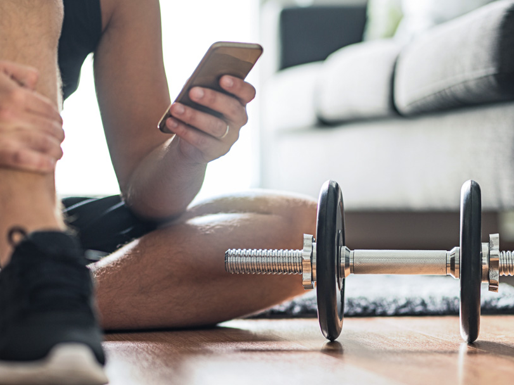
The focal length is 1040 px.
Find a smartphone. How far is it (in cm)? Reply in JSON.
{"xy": [215, 71], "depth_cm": 113.3}
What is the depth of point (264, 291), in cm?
130.7
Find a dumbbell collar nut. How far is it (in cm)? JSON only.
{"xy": [308, 261], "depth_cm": 111.1}
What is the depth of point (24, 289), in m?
0.869
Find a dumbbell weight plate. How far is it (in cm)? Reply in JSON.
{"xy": [469, 259], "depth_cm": 106.1}
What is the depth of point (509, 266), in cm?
113.5
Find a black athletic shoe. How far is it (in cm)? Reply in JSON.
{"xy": [44, 321], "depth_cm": 85.5}
